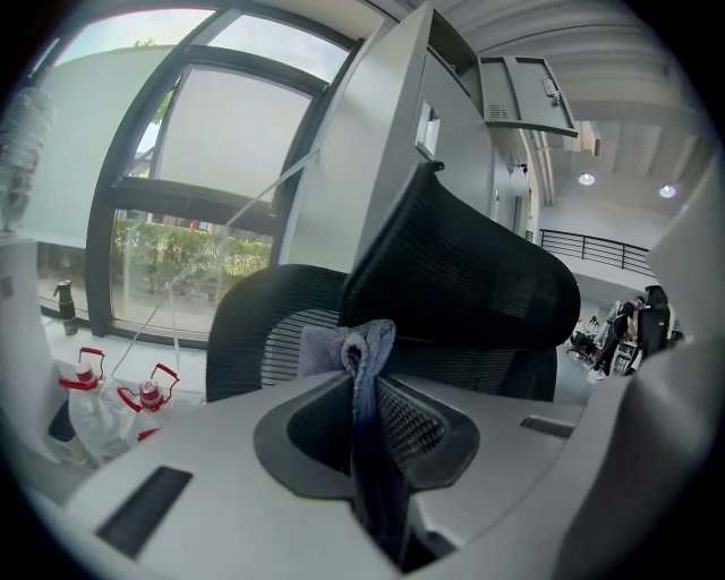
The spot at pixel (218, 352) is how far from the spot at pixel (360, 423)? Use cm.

11.6 centimeters

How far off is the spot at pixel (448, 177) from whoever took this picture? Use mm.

234 millimeters

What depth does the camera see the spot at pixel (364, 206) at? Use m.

0.183 meters

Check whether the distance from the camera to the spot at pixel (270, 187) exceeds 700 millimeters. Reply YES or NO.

NO

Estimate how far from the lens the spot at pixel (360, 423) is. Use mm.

95 millimeters

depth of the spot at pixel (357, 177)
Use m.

0.209 meters

